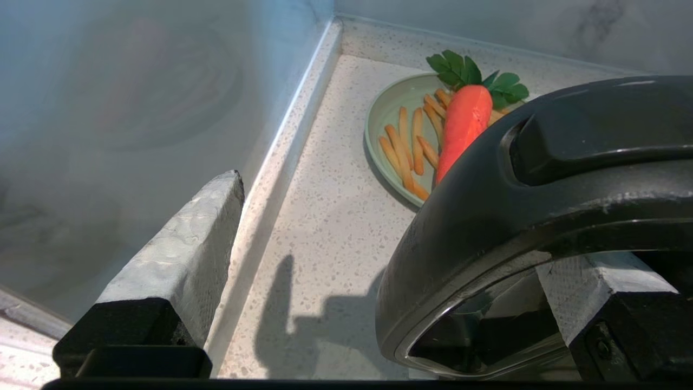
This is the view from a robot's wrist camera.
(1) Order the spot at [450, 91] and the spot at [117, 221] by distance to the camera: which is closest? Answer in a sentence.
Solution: It's the spot at [117, 221].
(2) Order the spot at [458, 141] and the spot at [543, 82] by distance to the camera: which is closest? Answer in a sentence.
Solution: It's the spot at [458, 141].
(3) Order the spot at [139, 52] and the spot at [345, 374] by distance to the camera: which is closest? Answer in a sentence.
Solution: It's the spot at [139, 52].
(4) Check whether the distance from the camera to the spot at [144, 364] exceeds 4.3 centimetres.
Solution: Yes.
